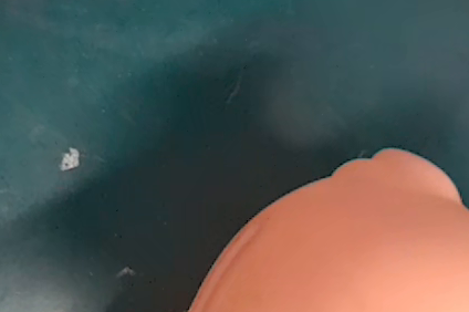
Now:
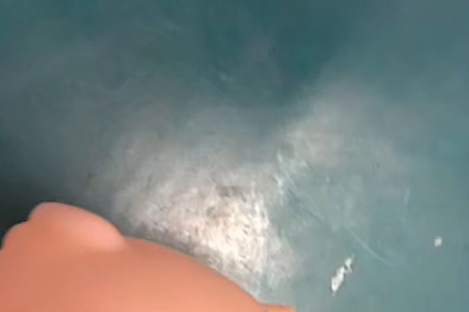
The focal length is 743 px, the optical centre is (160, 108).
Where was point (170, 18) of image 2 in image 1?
[460, 46]
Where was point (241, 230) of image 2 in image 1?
hidden
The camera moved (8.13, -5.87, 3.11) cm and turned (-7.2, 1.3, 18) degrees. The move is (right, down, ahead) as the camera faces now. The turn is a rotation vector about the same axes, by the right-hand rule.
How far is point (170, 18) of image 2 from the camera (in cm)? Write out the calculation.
Same point in image 1: (460, 46)
Lens distortion: small, but non-square pixels can throw off triangulation
Depth by eye ≈ 22.9 cm
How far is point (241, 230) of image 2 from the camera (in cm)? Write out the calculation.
Same point in image 1: hidden, so can't triangulate
Depth by eye ≈ 24.5 cm
